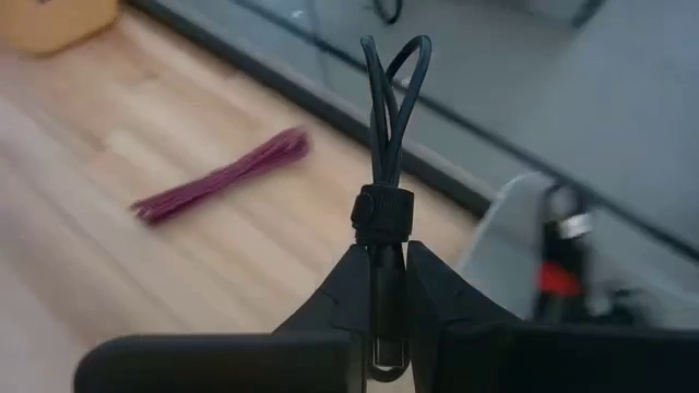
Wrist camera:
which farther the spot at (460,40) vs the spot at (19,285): The spot at (460,40)
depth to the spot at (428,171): 0.34 metres
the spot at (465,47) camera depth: 1.84 metres
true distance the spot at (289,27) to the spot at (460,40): 0.89 metres
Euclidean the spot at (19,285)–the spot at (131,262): 0.08 metres
